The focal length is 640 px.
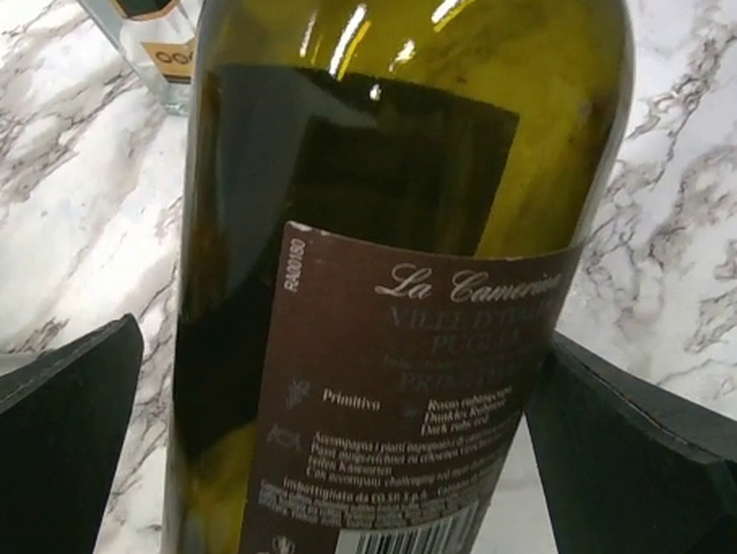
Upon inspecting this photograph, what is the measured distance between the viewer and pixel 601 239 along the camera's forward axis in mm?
336

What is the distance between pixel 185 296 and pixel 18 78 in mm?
443

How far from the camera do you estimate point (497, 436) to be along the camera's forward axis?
115 millimetres

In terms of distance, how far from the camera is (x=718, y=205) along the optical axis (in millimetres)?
332

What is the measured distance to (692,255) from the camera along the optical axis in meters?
0.325

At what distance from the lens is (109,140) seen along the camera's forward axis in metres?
0.422

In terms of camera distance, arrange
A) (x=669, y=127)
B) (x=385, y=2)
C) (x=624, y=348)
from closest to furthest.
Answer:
(x=385, y=2)
(x=624, y=348)
(x=669, y=127)

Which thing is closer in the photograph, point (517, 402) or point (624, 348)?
point (517, 402)

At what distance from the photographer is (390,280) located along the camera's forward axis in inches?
3.60

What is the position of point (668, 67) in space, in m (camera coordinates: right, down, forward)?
(0.174, -0.122, 0.366)

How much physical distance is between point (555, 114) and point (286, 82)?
0.038 metres

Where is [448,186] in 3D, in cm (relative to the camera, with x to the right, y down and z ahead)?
(1.1, -1.3, 8.8)

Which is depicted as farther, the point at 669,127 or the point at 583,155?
the point at 669,127

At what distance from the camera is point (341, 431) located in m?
0.103

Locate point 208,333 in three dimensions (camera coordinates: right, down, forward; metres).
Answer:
(-0.027, 0.010, 0.108)

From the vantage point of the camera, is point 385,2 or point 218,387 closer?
point 385,2

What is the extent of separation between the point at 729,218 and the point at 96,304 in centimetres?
35.5

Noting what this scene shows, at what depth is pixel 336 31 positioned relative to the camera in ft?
0.274

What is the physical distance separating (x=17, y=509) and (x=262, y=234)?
5.6cm

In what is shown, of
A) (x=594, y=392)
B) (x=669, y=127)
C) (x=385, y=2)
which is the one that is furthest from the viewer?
(x=669, y=127)

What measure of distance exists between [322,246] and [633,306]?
269 millimetres

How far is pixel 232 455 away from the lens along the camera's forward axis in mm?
113
